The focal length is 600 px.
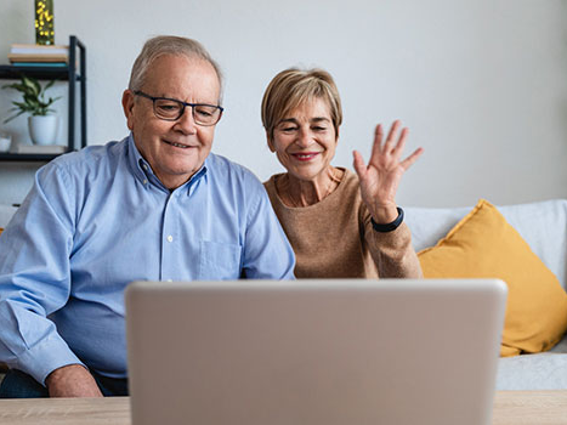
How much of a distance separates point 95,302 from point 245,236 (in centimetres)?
39

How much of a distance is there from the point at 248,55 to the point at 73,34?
29.9 inches

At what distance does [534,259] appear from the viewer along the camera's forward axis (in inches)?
81.2

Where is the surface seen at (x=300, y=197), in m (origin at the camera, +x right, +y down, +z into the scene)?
(0.05, -0.04, 1.71)

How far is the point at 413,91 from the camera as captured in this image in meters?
2.72

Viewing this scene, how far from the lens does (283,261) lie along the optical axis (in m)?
1.50

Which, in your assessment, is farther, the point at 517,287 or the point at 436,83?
the point at 436,83

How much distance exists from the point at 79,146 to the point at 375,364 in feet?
7.63

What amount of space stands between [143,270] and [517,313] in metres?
1.24

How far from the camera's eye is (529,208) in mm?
2244

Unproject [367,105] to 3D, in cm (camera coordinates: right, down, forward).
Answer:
(37, -48, 270)

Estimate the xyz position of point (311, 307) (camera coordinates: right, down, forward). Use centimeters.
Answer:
(2, 8, 54)

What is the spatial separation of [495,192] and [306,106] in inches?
59.7

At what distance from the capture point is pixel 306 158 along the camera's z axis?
1.60 metres

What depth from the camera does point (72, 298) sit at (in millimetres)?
1348

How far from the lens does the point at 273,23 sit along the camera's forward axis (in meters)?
2.66

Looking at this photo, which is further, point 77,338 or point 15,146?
point 15,146

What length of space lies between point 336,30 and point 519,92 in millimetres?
877

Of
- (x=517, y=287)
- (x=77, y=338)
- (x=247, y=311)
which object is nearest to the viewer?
(x=247, y=311)

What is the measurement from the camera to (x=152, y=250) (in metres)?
1.36

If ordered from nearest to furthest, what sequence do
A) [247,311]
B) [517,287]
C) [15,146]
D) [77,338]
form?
[247,311]
[77,338]
[517,287]
[15,146]

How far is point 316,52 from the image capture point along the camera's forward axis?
8.77ft

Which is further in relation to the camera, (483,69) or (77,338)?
(483,69)
